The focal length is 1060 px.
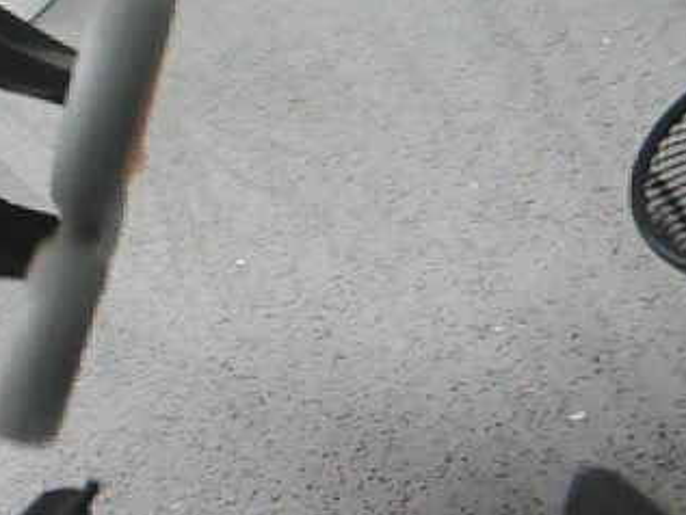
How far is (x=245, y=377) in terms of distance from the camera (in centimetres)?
51.2

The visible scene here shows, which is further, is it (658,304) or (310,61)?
(310,61)

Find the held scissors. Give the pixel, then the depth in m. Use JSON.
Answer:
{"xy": [83, 206], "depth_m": 0.162}

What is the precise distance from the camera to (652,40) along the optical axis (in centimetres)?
50.2

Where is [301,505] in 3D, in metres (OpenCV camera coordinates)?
(-0.017, 0.103, 0.438)

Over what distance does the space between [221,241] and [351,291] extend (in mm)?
123

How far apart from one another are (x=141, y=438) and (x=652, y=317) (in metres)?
0.26

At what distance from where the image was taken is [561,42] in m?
0.54

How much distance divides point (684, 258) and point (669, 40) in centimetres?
24.2

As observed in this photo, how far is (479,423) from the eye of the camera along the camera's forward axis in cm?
41.4

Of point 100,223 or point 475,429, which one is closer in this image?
point 100,223

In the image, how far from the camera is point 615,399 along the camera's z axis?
0.39 meters

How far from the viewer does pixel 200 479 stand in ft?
1.58

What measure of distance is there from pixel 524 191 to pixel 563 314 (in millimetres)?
81

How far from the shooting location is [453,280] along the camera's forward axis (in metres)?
0.47

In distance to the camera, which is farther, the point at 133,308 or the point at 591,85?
the point at 133,308

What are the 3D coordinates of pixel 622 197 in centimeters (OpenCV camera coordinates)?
(11.7, -2.5, 44.8)

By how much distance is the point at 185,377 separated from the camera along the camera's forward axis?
0.54 meters
